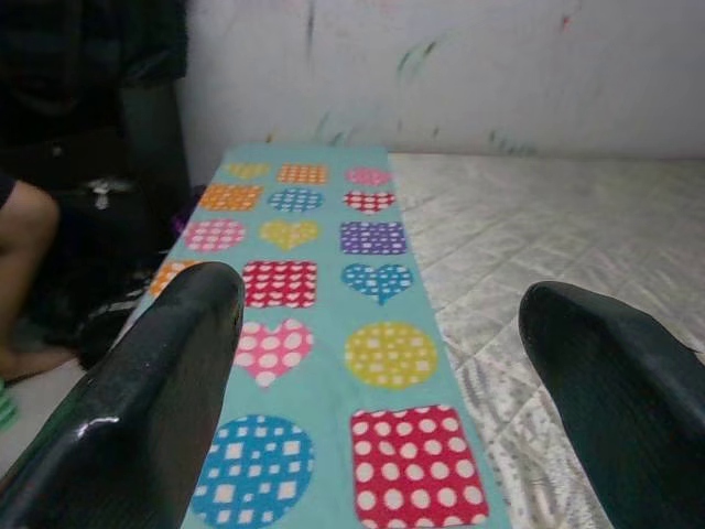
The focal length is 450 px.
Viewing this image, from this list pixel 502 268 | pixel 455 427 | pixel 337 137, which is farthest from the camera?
pixel 337 137

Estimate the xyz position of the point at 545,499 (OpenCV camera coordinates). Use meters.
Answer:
(0.194, 0.242, 0.459)

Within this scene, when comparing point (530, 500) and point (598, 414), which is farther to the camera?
point (530, 500)

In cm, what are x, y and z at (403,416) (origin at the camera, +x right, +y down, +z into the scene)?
(5.6, 18.3, 54.0)

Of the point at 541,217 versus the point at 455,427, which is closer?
the point at 455,427

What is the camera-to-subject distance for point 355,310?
2.336 feet

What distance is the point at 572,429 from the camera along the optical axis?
83 mm

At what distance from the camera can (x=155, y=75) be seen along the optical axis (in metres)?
0.974

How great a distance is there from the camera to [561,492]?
18.35 inches

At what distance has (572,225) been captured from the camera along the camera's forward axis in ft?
3.331

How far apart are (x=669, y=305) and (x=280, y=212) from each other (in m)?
0.758

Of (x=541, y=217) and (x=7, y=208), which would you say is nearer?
(x=7, y=208)

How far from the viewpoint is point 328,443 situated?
50.4 cm

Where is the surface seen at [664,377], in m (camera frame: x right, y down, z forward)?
(0.043, 0.016, 0.063)

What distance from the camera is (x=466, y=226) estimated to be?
3.245ft

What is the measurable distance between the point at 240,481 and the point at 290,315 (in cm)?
27.4

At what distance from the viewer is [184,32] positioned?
3.472ft

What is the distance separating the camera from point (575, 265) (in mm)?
862

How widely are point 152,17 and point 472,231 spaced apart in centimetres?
80.8

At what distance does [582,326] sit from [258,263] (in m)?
0.767

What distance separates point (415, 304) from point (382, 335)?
0.098 meters

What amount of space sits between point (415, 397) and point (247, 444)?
210mm

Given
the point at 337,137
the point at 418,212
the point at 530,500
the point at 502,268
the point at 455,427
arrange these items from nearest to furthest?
the point at 530,500 < the point at 455,427 < the point at 502,268 < the point at 418,212 < the point at 337,137
